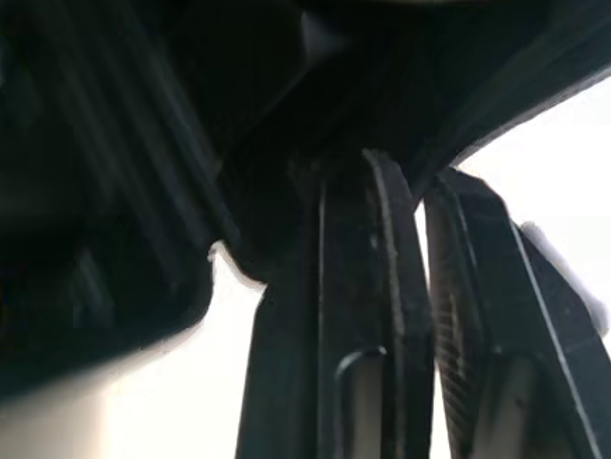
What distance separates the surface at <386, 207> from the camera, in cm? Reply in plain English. The distance from the camera to the surface at <386, 207> comes out to 7.2 centimeters.
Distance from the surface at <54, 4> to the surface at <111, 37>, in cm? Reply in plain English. The distance separating the surface at <111, 37> and the surface at <54, 4> is roughly 1.9 centimeters.
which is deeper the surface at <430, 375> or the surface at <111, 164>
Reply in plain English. Depth comparison of the surface at <430, 375> and the surface at <111, 164>: the farther is the surface at <111, 164>.
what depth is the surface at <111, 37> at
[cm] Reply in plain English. In camera coordinates, the surface at <111, 37> has a depth of 12.9 centimeters.
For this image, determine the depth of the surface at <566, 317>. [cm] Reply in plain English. Relative to the camera, the surface at <566, 317> sits at a depth of 6.1 centimeters.
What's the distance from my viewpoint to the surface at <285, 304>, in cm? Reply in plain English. The surface at <285, 304> sits 6.4 centimeters from the camera.
